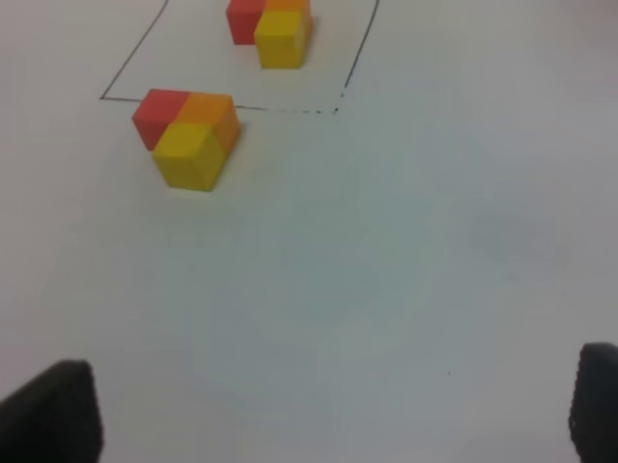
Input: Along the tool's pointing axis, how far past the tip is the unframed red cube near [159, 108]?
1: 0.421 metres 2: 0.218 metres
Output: 1
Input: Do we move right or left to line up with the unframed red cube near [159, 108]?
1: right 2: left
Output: 2
